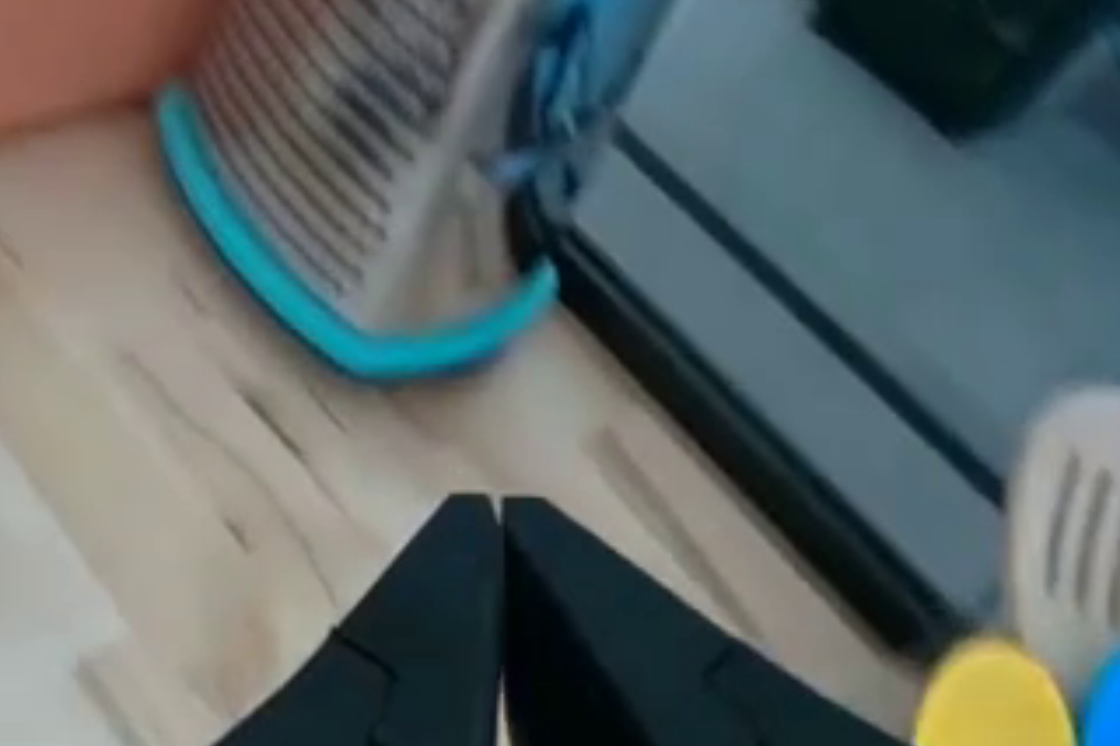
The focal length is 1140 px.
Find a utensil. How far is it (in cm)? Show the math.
Position in the image: (1104, 485)
Edge pixels: (1100, 387), (1100, 660)
Span in pixels = 660 − 387 = 273 px
Real span ≈ 7.6 cm
Distance from the camera = focal length × real span ÷ span in pixels = 1140 × 7.6 ÷ 273 = 31.7 cm
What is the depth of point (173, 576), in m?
0.335
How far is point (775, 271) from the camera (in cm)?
205.0
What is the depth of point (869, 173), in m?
2.384
